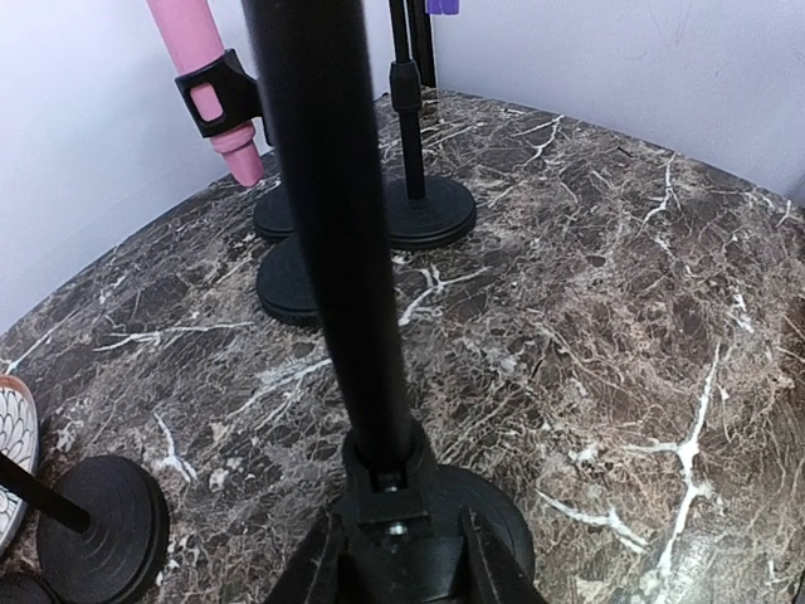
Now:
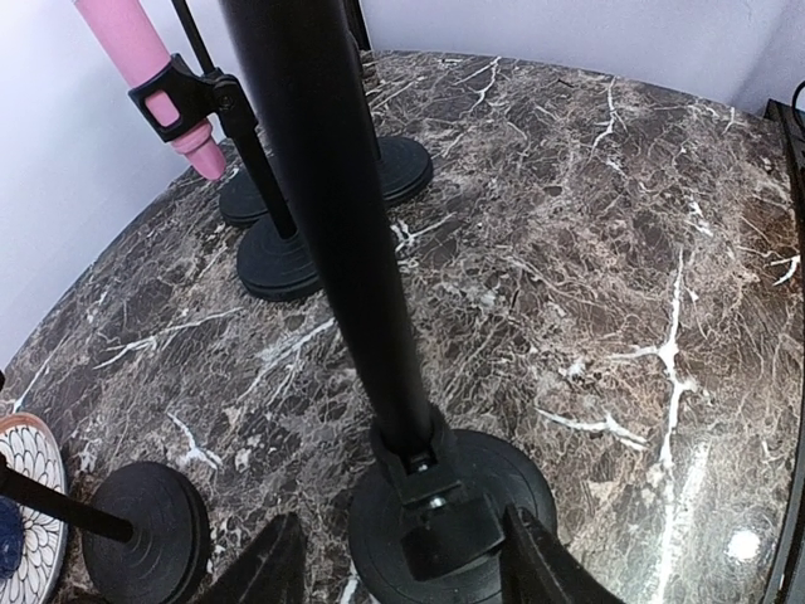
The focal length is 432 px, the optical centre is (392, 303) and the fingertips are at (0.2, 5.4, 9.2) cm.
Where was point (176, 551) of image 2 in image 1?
[129, 555]
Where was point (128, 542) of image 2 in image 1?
[83, 533]
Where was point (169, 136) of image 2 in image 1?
[208, 132]
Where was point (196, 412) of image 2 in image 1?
[183, 419]
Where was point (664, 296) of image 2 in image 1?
[694, 390]
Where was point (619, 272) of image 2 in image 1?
[651, 358]
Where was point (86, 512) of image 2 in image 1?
[43, 493]
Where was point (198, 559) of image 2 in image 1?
[149, 568]
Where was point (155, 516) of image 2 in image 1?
[115, 514]
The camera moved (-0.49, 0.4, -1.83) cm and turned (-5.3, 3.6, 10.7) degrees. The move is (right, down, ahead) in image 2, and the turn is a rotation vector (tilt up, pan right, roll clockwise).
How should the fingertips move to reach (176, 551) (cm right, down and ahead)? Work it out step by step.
In image 1: (129, 555)
Lens distortion: too large to triangulate
Estimated depth: about 21.3 cm
Right of the camera: about -13.3 cm
Down from the camera: about 15.3 cm
Offset = (right, down, depth) - fingertips = (-13.3, 15.3, 21.3) - (0.2, 5.4, 9.2) = (-13.5, 9.9, 12.1) cm
Between the fingers? no
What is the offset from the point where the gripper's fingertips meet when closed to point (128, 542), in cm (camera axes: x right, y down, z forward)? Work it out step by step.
In image 1: (83, 533)
Lens distortion: too large to triangulate
Estimated depth: about 21.7 cm
Right of the camera: about -17.3 cm
Down from the camera: about 15.8 cm
Offset = (right, down, depth) - fingertips = (-17.3, 15.8, 21.7) - (0.2, 5.4, 9.2) = (-17.5, 10.4, 12.5) cm
Between the fingers? no
